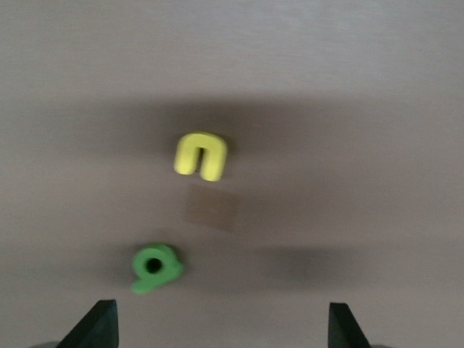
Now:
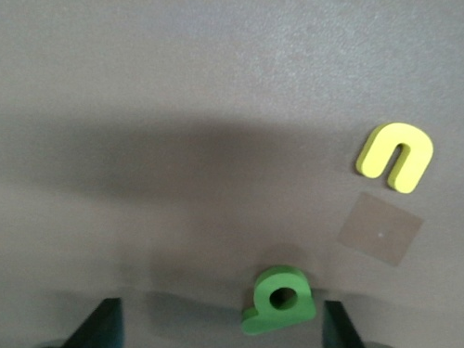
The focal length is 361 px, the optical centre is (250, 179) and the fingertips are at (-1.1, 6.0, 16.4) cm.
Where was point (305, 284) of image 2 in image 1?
[168, 253]
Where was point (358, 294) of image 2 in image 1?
[211, 255]
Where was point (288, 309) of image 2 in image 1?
[159, 273]
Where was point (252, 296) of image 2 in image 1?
[133, 267]
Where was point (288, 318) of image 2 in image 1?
[161, 279]
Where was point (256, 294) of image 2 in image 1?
[135, 266]
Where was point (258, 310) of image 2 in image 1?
[139, 276]
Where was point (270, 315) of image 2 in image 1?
[148, 279]
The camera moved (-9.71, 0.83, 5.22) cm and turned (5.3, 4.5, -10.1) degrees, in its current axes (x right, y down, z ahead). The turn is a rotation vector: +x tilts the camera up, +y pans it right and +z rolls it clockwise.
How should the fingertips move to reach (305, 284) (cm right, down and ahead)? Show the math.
Same point in image 1: (168, 253)
Lens distortion: small
Without the rotation = (168, 253) rotated by (-5.3, -4.5, 10.1) degrees = (120, 272)
Parallax in x = 120 - 305 = -185 px
Pixels from centre = 120 - 250 = -130 px
Depth = (focal length * move right - pixels from centre * move ahead) / parallax = (361 * (-9.71) - (-130) * 5.22) / (-185) = (-3505.31 - (-678.6)) / (-185) = -2826.71 / (-185) = 15.3 cm
Right of the camera = (x - centre x) * depth / focal length = (305 - 250) * 15.3 / 361 = 2.3 cm
Down from the camera = (y - centre y) * depth / focal length = (284 - 179) * 15.3 / 361 = 4.5 cm
From the fingertips = (right, down, depth) - fingertips = (2.3, 4.5, 15.3) - (-1.1, 6.0, 16.4) = (3.4, -1.5, -1.1) cm
Would closing now pinch that exact spot? maybe
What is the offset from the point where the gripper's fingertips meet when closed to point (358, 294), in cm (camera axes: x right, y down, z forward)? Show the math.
Same point in image 1: (211, 255)
Lens distortion: small
Without the rotation = (211, 255) rotated by (-5.3, -4.5, 10.1) degrees = (165, 281)
Parallax in x = 165 - 358 = -193 px
Pixels from centre = 165 - 250 = -85 px
Depth = (focal length * move right - pixels from centre * move ahead) / parallax = (361 * (-9.71) - (-85) * 5.22) / (-193) = (-3505.31 - (-443.7)) / (-193) = -3061.61 / (-193) = 15.9 cm
Right of the camera = (x - centre x) * depth / focal length = (358 - 250) * 15.9 / 361 = 4.8 cm
Down from the camera = (y - centre y) * depth / focal length = (294 - 179) * 15.9 / 361 = 5.1 cm
From the fingertips = (right, down, depth) - fingertips = (4.8, 5.1, 15.9) - (-1.1, 6.0, 16.4) = (5.9, -0.9, -0.5) cm
Would closing now pinch that exact spot? no
